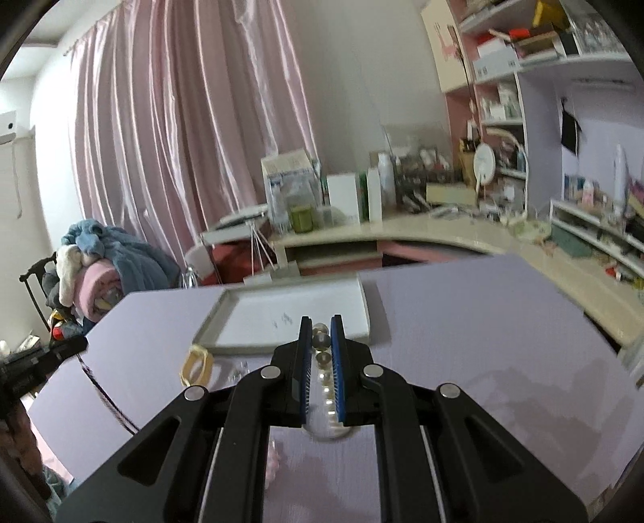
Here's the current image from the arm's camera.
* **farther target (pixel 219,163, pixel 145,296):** pixel 219,163
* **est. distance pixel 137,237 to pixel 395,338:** 56.4 inches
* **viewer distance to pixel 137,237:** 45.0 inches
